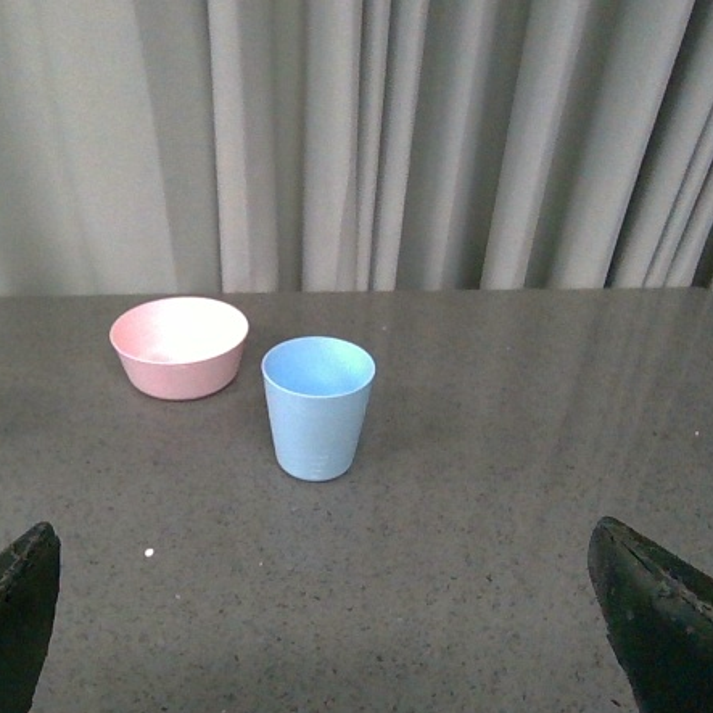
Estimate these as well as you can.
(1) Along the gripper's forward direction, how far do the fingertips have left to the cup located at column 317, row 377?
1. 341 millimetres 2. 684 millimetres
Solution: 1
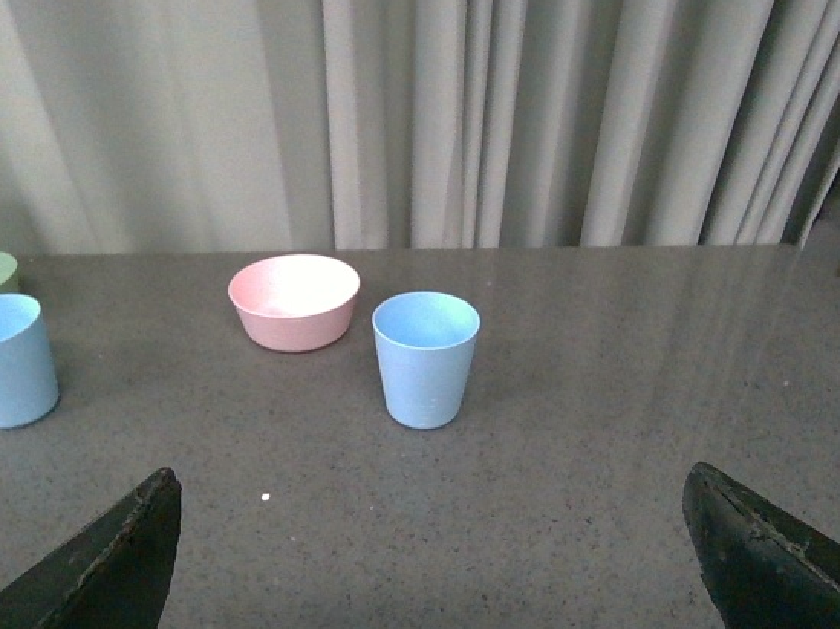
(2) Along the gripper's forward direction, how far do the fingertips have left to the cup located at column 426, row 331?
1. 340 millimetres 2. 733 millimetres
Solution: 1
